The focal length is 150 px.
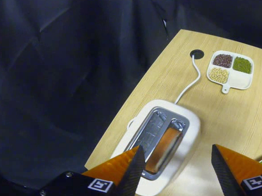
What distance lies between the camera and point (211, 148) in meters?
0.337

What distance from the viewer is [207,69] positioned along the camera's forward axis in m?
0.450

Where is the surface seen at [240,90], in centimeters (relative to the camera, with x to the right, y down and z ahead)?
(33.9, -2.4, 36.6)

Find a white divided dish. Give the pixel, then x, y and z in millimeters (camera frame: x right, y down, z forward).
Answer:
(231, 71), at (322, -98, 388)

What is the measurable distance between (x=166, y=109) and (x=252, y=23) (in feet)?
1.950

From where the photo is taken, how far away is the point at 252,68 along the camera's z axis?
0.356 m

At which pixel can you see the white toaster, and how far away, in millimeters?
[159, 141], 256 millimeters

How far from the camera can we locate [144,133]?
280 mm

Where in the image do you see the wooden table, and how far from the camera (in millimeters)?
[244,127], 314 millimeters

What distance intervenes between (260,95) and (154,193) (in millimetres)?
436

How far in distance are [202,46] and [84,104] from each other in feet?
2.185

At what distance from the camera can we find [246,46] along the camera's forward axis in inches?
16.51

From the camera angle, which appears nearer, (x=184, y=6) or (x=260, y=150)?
(x=260, y=150)

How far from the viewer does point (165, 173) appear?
0.726 feet

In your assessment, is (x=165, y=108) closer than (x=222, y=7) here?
Yes

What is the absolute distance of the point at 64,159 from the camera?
79.1 centimetres

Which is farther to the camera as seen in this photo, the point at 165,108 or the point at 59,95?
the point at 59,95

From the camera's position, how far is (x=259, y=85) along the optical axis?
1.108ft

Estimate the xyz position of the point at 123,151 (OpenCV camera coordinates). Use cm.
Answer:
(-2.2, 12.2, 28.0)

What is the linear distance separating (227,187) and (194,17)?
34.90 inches
